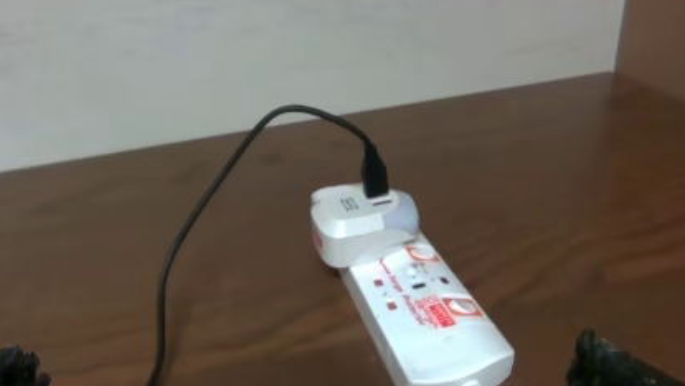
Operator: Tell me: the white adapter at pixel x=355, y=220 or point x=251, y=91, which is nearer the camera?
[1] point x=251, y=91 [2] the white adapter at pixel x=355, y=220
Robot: 2
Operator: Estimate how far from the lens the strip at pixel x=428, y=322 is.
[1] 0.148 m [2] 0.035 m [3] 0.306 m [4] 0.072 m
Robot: 3
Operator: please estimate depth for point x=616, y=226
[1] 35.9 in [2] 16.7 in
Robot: 2
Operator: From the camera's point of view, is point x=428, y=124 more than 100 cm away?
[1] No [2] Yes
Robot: 1
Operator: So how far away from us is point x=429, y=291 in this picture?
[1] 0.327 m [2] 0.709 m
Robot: 1
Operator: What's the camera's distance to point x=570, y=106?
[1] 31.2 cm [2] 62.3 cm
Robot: 2
